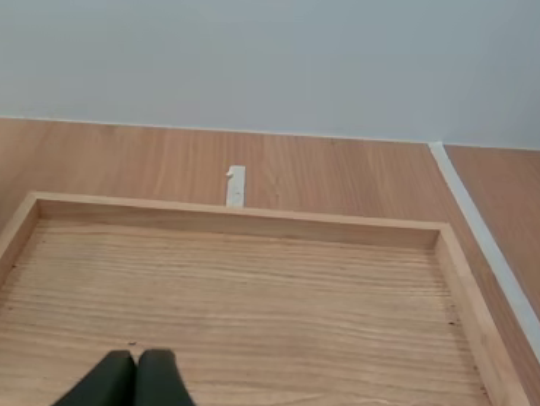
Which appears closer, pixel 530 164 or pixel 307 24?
pixel 307 24

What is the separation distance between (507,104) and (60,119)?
0.369 m

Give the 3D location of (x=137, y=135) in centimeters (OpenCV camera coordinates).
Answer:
(-11.0, -5.7, 46.7)

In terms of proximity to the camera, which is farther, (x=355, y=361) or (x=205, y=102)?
(x=205, y=102)

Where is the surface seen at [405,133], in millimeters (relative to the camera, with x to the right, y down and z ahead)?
(111, -57, 490)

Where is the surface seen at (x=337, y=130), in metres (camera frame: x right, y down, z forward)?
(0.055, -0.060, 0.488)

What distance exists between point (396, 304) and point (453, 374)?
0.161ft

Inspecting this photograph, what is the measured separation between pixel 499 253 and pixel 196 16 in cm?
27.1

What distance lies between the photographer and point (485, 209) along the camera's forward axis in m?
0.416

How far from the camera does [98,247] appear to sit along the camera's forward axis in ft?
1.072

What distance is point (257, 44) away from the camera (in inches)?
17.57

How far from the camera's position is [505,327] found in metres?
0.318

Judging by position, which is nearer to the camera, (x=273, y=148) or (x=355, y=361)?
(x=355, y=361)

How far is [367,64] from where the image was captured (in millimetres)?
458

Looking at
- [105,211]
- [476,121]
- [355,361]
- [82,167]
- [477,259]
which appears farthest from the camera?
[476,121]

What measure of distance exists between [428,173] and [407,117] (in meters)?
0.057

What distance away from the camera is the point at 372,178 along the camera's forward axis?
43.8cm

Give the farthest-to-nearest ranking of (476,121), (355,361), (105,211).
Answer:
(476,121), (105,211), (355,361)

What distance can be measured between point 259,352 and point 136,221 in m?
0.121

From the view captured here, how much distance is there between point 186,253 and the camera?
0.330 m

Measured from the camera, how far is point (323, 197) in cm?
41.1

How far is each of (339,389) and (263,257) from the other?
0.097 m

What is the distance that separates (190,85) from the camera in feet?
1.519
